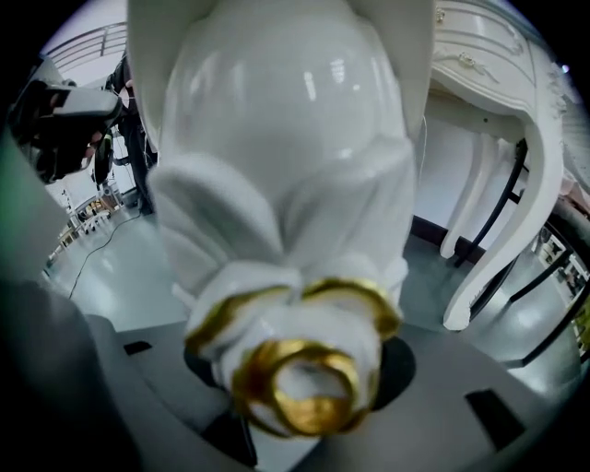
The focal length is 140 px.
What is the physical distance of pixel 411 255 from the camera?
1.819ft

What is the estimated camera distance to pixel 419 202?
532mm

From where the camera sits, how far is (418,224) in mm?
570

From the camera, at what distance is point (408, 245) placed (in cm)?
58.3

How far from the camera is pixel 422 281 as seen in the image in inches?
19.00
